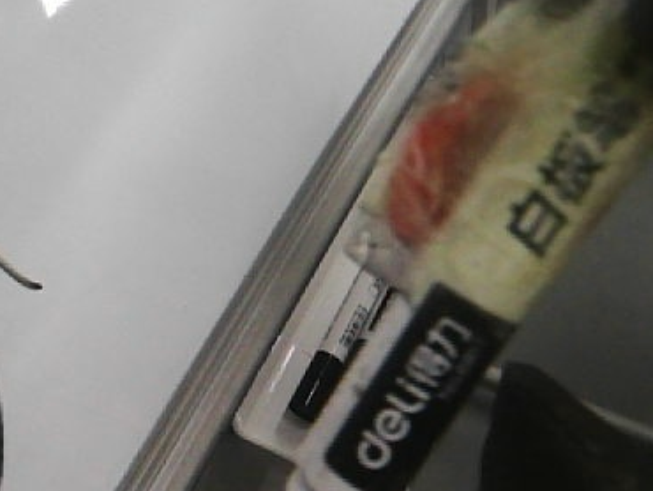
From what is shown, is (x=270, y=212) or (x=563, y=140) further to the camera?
(x=270, y=212)

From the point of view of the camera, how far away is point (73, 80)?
247 millimetres

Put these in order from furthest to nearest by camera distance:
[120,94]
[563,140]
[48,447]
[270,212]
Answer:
1. [270,212]
2. [120,94]
3. [48,447]
4. [563,140]

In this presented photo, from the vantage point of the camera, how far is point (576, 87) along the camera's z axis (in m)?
0.105

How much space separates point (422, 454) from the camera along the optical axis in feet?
0.373

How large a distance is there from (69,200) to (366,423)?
15.5cm

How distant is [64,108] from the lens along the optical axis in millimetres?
244

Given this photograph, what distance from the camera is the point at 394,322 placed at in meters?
0.111

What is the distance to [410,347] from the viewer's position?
109 mm

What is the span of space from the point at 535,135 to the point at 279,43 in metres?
0.198

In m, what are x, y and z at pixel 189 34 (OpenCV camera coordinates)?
(-0.044, -0.067, 0.272)

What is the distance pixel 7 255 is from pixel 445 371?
0.516 feet

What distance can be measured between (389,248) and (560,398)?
0.089 ft

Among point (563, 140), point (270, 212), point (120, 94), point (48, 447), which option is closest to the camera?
point (563, 140)

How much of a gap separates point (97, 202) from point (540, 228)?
0.551 feet

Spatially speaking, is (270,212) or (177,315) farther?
(270,212)

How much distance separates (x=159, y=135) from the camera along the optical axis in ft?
0.857

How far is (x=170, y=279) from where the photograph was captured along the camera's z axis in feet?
0.848

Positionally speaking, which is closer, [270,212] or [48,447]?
[48,447]

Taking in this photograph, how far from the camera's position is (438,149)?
0.112m

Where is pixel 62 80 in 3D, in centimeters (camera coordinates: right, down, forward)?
(-7.7, -4.8, 24.5)

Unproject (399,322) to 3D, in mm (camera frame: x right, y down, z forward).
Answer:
(9, 9, 110)

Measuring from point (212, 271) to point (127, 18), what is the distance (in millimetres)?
82
